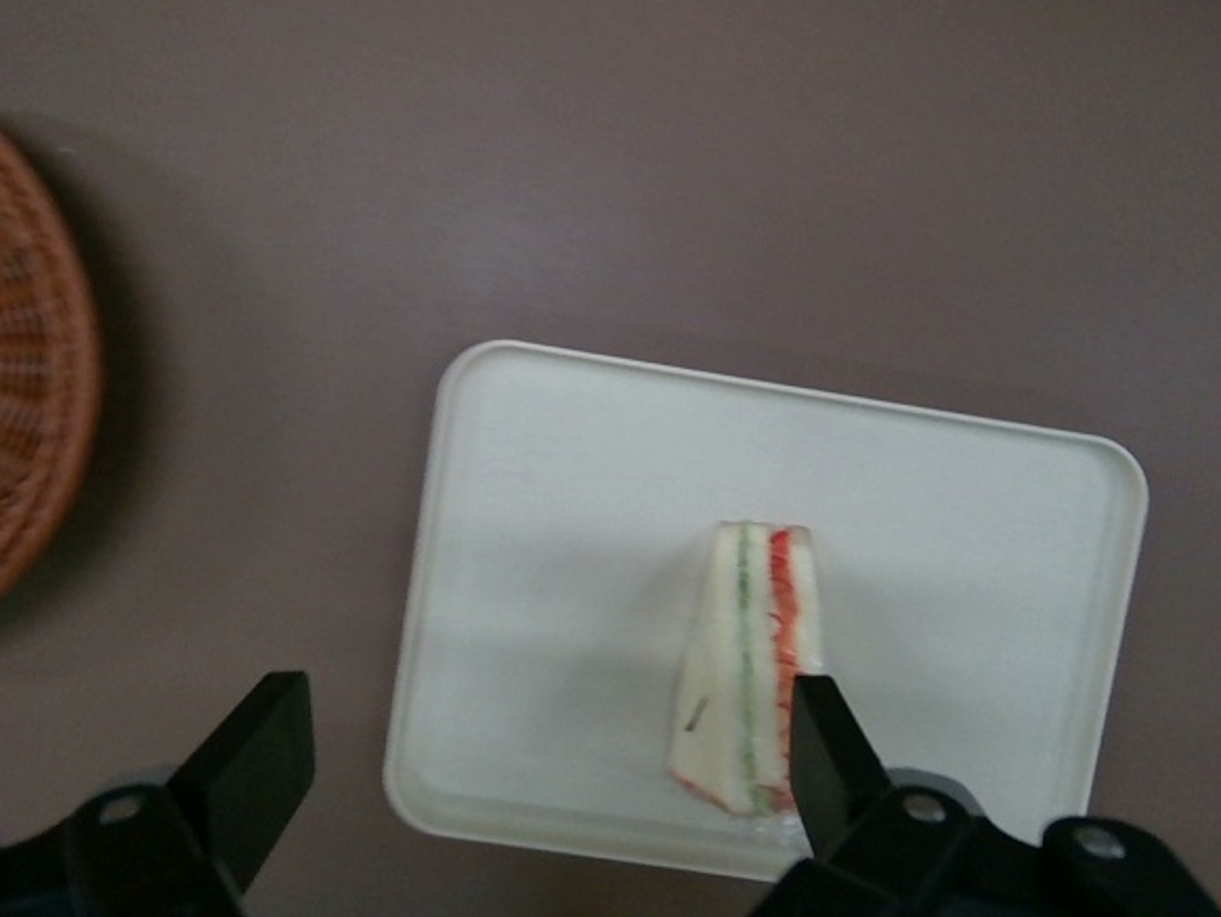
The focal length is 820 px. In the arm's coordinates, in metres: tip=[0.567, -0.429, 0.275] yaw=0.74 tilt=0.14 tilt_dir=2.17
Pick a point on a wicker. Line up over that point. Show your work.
Wicker: at (17, 313)
Going straight down, the gripper lands at: (583, 509)
Error right in the image: about -0.281 m
Error up in the image: about 0.104 m
Image right, in the arm's axes = (cos(yaw), sin(yaw)) = (cos(0.74), sin(0.74)) = (0.738, 0.674)
Image up, in the arm's axes = (-sin(yaw), cos(yaw)) = (-0.674, 0.738)
Move = error right * image right + error up * image up = -0.281 * (0.738, 0.674) + 0.104 * (-0.674, 0.738) = (-0.277, -0.113) m
New position = tip + move = (0.567, -0.429) + (-0.277, -0.113) = (0.290, -0.542) m
Distance to move = sqrt((-0.277)^2 + (-0.113)^2) = 0.299 m
Lined up before moving (within 0.02 m)? 0.299 >= 0.02, so no
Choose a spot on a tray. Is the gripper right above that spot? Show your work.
Tray: at (978, 540)
Going straight down, the gripper lands at: (583, 509)
Error right in the image: about 0.213 m
Error up in the image: about -0.020 m
Image right, in the arm's axes = (cos(yaw), sin(yaw)) = (cos(0.74), sin(0.74)) = (0.738, 0.674)
Image up, in the arm's axes = (-sin(yaw), cos(yaw)) = (-0.674, 0.738)
Move = error right * image right + error up * image up = 0.213 * (0.738, 0.674) + (-0.020) * (-0.674, 0.738) = (0.171, 0.129) m
New position = tip + move = (0.567, -0.429) + (0.171, 0.129) = (0.738, -0.300) m
Distance to move = sqrt(0.171^2 + 0.129^2) = 0.214 m
Lined up (within 0.02 m)? 0.214 >= 0.02, so no
